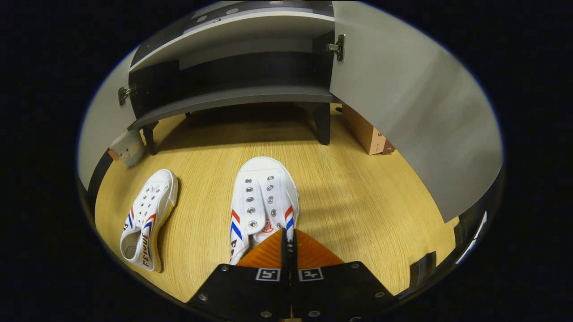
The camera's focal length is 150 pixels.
Estimate, in the real 3D scene, the distance from the cabinet at [233, 96] to pixel [324, 233]. Give it in mm. Answer: about 277 mm
Is the cabinet at [233, 96] or pixel [338, 123] the nearer one? Answer: the cabinet at [233, 96]
Compute the norm of the vector from pixel [215, 196] to pixel [350, 260]. Give it in mm. Answer: about 227 mm
Between pixel [215, 196] and pixel [222, 145], how much farther out is the latter? Give it in mm. Answer: about 99 mm
quick check: pixel [390, 202] or pixel [350, 260] closer to cam? Answer: pixel [350, 260]
Please verify whether the lens is less than 300 mm from pixel [324, 233]. (yes/no) Answer: yes
What is the depth value of pixel [286, 248]? Give it in mm. Answer: about 99 mm
